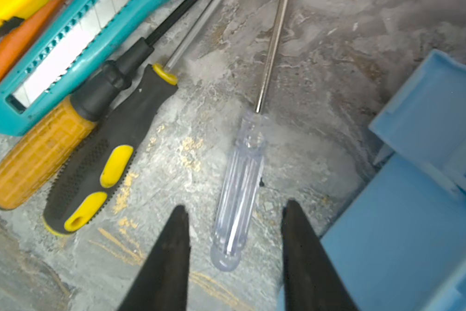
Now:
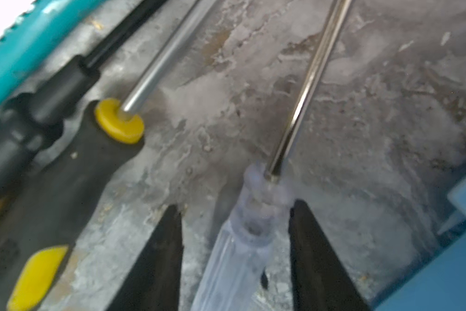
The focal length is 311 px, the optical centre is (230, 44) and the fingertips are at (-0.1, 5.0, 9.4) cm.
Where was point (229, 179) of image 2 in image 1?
[229, 120]
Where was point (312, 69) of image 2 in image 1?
[274, 44]
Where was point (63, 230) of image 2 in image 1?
[132, 135]
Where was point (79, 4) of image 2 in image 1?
[146, 7]
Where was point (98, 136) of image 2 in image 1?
[154, 77]
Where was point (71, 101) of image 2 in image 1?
[139, 62]
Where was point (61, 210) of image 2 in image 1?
[132, 121]
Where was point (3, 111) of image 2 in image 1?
[102, 66]
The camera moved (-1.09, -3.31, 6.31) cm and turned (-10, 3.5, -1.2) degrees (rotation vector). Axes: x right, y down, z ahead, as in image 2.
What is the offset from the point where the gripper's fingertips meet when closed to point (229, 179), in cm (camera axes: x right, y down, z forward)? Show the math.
In image 1: (229, 120)
Lens distortion: small
With the camera's turn undone = (229, 120) rotated by (10, -3.5, 1.2) degrees = (209, 64)
Shift in y = 64 − 179 = -115 px
Pixels from centre = 64 − 44 = 20 px
Depth = (focal length × move down − pixels from centre × move ahead) / shift = (311 × (-3.31) − 20 × 6.31) / (-115) = (-1029.41 − 126.2) / (-115) = -1155.61 / (-115) = 10.0 cm
Right of the camera ≈ 0.0 cm
Down from the camera ≈ 4.1 cm
Offset = (right, down, depth) − fingertips = (0.0, 4.1, 10.0) − (-0.1, 5.0, 9.4) = (0.1, -0.9, 0.6) cm
Between the fingers? maybe
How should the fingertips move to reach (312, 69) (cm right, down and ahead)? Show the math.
In image 1: (274, 44)
Lens distortion: small
With the camera's turn undone = (274, 44) rotated by (10, -3.5, 1.2) degrees = (256, -10)
Shift in y = -10 − 69 = -79 px
Pixels from centre = -10 − 44 = -54 px
Depth = (focal length × move down − pixels from centre × move ahead) / shift = (311 × (-3.31) − (-54) × 6.31) / (-79) = (-1029.41 − (-340.74)) / (-79) = -688.67 / (-79) = 8.7 cm
Right of the camera = (x − centre x) × depth / focal length = (312 − 230) × 8.7 / 311 = 2.3 cm
Down from the camera = (y − centre y) × depth / focal length = (69 − 44) × 8.7 / 311 = 0.7 cm
Offset = (right, down, depth) − fingertips = (2.3, 0.7, 8.7) − (-0.1, 5.0, 9.4) = (2.4, -4.3, -0.7) cm
Between the fingers? no
